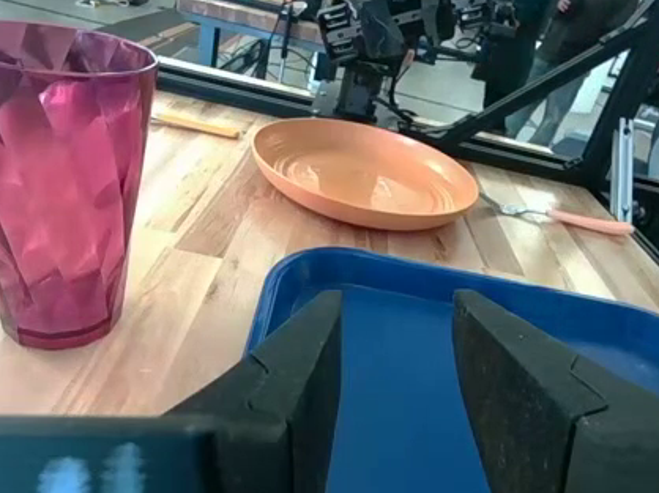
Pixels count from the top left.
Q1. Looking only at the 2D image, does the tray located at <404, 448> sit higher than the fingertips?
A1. No.

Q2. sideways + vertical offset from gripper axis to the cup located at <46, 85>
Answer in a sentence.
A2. The move is 13.6 cm left and 3.9 cm up.

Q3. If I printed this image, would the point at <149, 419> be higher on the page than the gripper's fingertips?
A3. No.

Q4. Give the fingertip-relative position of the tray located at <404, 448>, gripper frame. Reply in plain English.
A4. 1.5 cm right, 15.3 cm down and 12.3 cm forward to reach the tray located at <404, 448>.

